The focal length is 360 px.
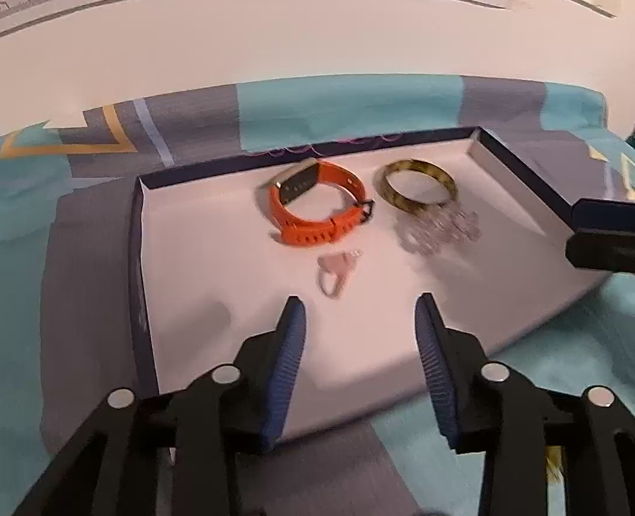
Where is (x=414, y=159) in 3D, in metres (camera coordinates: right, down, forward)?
(0.084, -0.085, 0.298)

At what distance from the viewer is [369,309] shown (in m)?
0.203

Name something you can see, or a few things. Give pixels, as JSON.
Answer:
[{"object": "gold-and-dark bangle", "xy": [418, 183]}]

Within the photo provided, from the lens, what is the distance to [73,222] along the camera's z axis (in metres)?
0.228

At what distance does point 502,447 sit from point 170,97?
326 mm

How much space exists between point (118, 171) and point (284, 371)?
0.288m

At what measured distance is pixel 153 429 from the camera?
7.2 cm

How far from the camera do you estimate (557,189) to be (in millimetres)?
294

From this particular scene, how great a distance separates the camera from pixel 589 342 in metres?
0.186

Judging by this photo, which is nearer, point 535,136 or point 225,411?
point 225,411

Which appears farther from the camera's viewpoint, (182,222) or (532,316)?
(182,222)

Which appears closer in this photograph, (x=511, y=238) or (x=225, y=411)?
(x=225, y=411)

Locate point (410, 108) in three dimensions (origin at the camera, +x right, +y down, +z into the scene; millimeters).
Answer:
(98, -158, 354)

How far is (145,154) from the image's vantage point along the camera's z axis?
0.974 feet

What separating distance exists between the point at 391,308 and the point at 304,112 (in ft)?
0.684

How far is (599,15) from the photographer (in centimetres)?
34.0

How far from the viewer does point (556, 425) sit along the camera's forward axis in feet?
0.202

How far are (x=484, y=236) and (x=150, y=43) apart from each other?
0.314 meters
